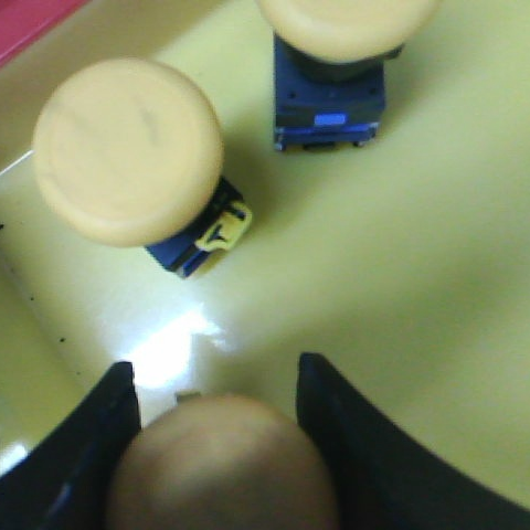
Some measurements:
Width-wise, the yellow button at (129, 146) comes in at 4 cm.
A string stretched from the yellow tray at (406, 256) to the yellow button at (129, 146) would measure 10 cm.
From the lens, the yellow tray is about 17 cm away.
